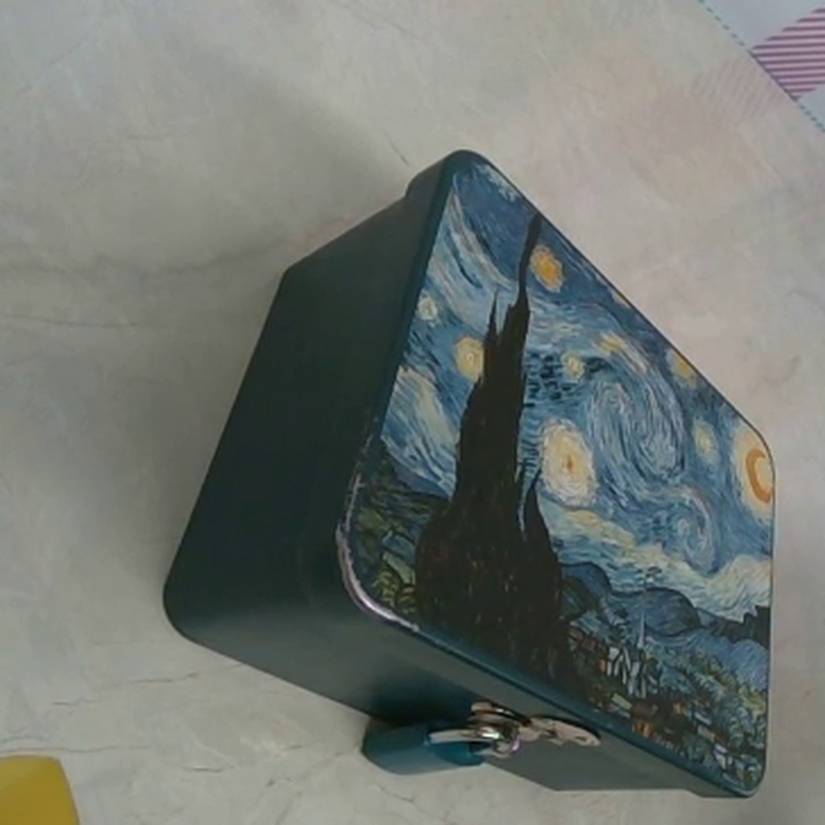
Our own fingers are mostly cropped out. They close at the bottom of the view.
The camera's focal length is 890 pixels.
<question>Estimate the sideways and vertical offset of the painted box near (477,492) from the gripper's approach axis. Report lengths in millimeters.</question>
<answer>left by 9mm, down by 22mm</answer>
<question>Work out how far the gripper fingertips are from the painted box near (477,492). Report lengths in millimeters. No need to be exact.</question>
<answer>~114mm</answer>
